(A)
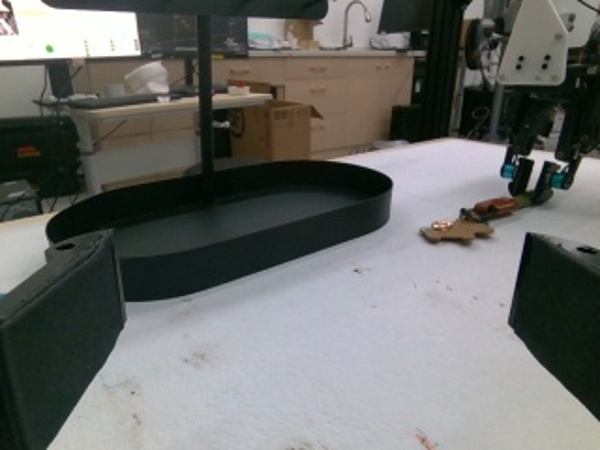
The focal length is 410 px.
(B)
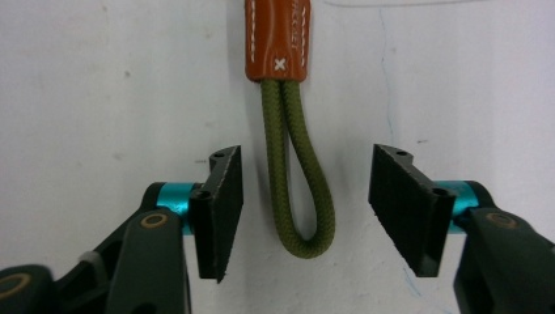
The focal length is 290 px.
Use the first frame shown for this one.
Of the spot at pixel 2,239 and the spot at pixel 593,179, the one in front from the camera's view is the spot at pixel 2,239.
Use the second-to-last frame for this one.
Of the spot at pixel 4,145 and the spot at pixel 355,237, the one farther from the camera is the spot at pixel 4,145.
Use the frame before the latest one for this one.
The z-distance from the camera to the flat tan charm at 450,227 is 346 mm.
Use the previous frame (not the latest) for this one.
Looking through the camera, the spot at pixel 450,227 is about 346 mm away.
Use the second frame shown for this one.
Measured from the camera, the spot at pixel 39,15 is 112 mm away.
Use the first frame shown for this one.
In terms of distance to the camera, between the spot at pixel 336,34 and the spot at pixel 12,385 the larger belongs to the spot at pixel 336,34.
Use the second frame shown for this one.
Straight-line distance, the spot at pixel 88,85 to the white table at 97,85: 4 mm.
